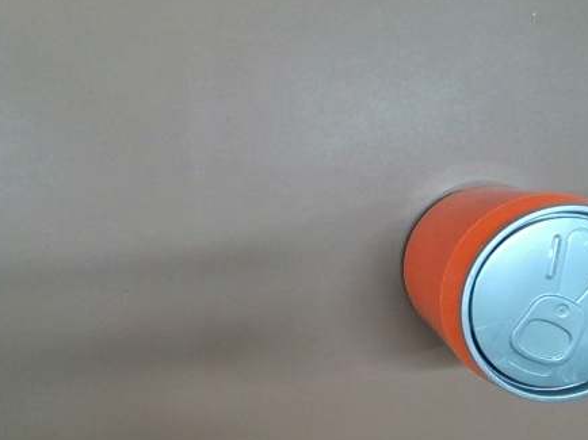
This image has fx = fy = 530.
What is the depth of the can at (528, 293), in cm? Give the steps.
True size ≈ 16.5 cm
Edge pixels: (485, 376), (579, 196)
Size in pixels = sqrt((579 - 485)^2 + (376 - 196)^2) = 203 px
Distance from the camera = focal length * true size / size in pixels = 530 * 16.5 / 203 = 43.1 cm
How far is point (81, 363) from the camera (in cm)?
65.9
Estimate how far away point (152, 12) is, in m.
0.573
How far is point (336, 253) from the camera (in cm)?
62.4
